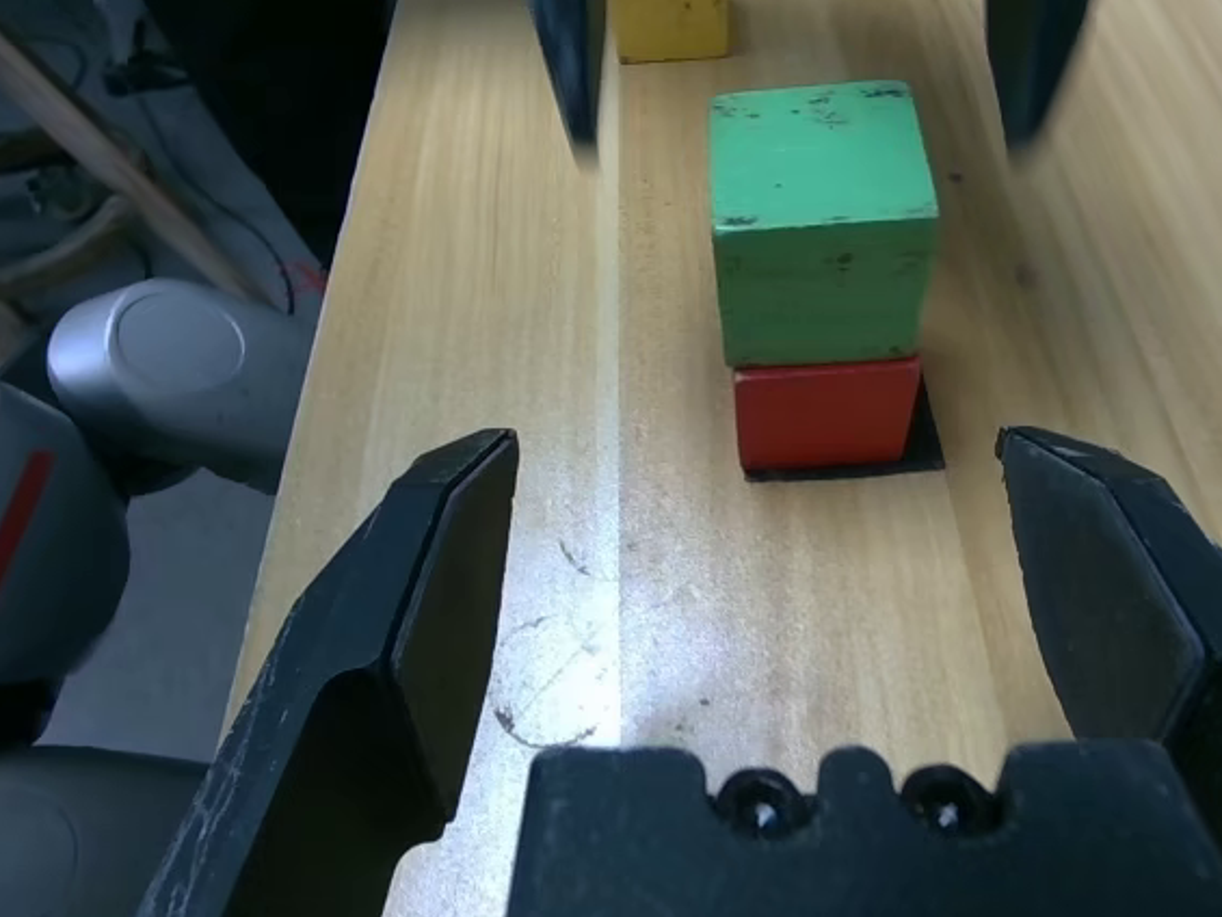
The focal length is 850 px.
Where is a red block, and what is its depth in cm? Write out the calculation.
Pixel: (807, 416)
Opposite edges: (738, 421), (911, 409)
Span in pixels = sqrt((911 - 738)**2 + (421 - 409)**2) = 173 px
Real span ~ 3.9 cm
Distance = focal length * real span / span in pixels = 850 * 3.9 / 173 = 19.2 cm
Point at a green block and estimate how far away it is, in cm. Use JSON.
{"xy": [822, 193], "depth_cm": 15.1}
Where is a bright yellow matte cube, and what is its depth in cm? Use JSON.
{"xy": [669, 5], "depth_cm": 28.8}
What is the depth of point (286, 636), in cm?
8.1
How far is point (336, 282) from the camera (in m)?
0.26
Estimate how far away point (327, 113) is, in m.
1.02
